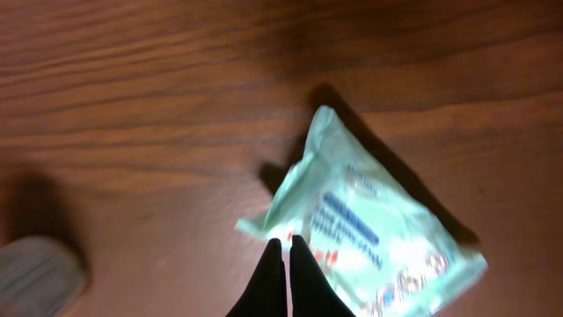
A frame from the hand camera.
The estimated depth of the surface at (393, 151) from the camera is 16 centimetres.
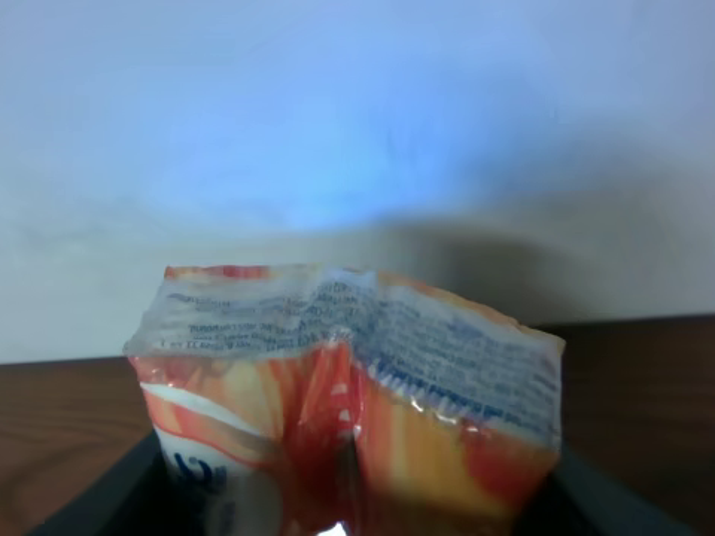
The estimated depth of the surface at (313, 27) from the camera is 13 centimetres.
